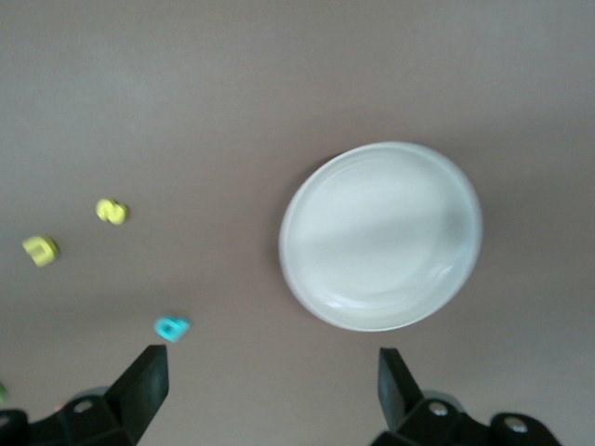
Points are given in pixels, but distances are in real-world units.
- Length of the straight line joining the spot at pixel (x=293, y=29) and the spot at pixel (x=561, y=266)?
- 38.0 centimetres.
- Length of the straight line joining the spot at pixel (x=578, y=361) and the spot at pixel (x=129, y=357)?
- 53.9 centimetres.
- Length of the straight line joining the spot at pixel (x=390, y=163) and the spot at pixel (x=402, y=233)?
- 7.6 centimetres.
